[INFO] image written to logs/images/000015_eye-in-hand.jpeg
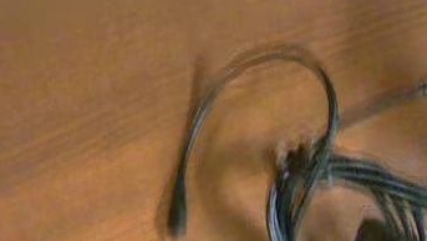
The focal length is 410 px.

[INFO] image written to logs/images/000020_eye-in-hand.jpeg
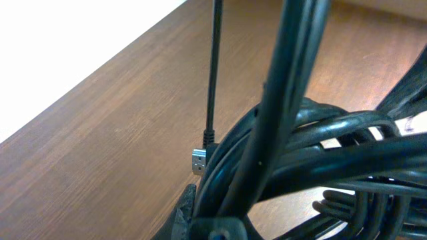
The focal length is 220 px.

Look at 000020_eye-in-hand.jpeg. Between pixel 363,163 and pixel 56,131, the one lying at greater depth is pixel 56,131.
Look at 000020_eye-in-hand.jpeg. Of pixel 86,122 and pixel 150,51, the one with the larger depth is pixel 150,51.
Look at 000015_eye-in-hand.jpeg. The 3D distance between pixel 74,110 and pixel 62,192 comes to 67 mm.
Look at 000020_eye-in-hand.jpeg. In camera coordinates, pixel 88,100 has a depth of 512 mm.
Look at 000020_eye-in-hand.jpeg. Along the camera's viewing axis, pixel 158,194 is 378 mm out.
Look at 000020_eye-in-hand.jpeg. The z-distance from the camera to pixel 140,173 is 402 mm.
